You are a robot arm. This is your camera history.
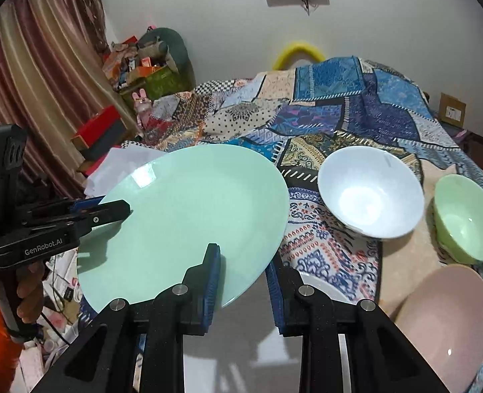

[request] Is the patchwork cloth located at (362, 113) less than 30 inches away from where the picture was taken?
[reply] yep
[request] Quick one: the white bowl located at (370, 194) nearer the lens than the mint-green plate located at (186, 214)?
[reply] nope
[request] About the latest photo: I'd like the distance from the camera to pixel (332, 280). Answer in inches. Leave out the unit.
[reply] 7.1
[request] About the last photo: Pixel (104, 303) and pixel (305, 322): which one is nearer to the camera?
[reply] pixel (305, 322)
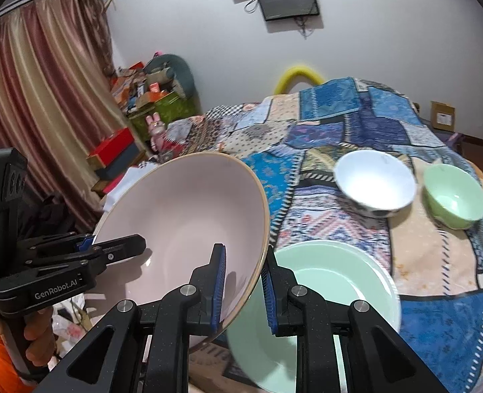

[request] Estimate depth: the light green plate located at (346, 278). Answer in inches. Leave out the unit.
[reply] 7.9
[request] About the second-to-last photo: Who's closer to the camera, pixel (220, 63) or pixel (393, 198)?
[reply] pixel (393, 198)
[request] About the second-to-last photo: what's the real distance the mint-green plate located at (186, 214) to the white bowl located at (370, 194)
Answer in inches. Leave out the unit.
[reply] 9.1
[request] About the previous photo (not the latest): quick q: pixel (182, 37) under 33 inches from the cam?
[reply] nope
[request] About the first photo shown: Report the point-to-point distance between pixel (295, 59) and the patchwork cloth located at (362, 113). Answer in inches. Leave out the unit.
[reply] 41.5
